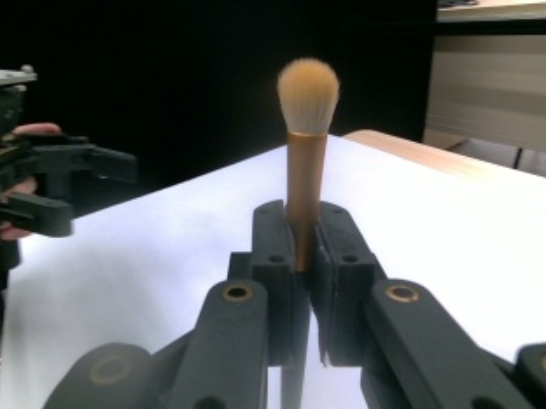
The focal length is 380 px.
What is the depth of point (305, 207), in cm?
8.7
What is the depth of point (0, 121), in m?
0.281
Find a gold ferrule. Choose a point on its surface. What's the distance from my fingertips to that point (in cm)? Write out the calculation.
Where the fingertips would meet: at (295, 231), depth ~ 11.2 cm
Gold ferrule: at (305, 145), depth ~ 8.3 cm
Ahead = object depth - fingertip depth = 8.3 - 11.2 = -2.9 cm
Right of the fingertips ~ 0.0 cm
Down from the fingertips ~ -2.0 cm
Distance = sqrt(ahead**2 + right**2 + down**2) = sqrt((-2.9)**2 + 0.0**2 + (-2.0)**2) = 3.5 cm
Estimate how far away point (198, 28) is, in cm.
98.9
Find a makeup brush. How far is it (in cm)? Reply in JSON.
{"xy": [308, 81], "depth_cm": 7.5}
